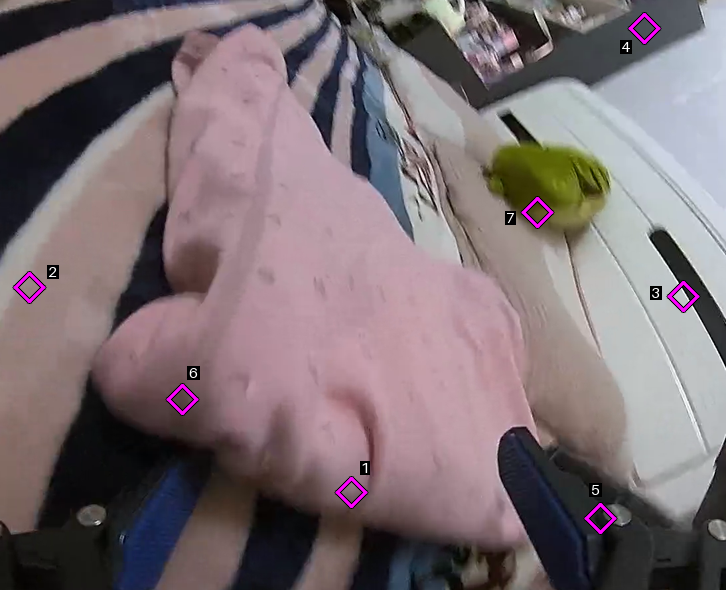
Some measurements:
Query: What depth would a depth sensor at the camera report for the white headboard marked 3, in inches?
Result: About 26.7 inches from the camera.
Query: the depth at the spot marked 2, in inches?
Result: Somewhere near 3.2 inches.
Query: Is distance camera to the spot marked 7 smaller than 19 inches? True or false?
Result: False.
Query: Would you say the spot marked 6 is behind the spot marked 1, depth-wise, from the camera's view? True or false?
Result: False.
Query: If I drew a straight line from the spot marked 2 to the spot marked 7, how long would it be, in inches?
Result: That's roughly 32.8 inches.
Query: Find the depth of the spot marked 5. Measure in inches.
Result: That's 2.6 inches.
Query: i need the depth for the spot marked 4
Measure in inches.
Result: Approximately 45.2 inches.
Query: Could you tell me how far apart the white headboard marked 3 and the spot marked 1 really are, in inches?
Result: approx 35.4 inches
